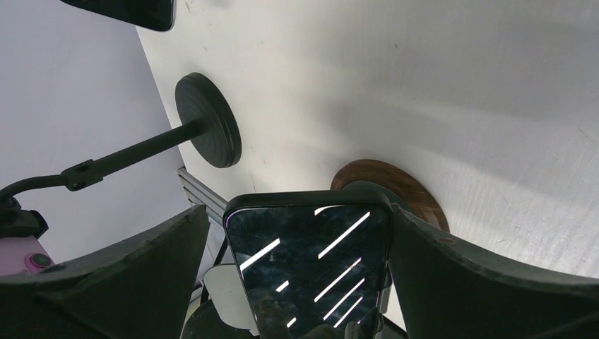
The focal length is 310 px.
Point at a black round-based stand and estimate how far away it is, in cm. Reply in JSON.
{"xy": [203, 106], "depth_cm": 31.7}
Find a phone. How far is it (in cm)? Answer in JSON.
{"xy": [309, 238], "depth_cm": 13.3}
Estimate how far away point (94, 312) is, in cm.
6.5
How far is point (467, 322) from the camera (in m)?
0.08
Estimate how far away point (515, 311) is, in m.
0.06
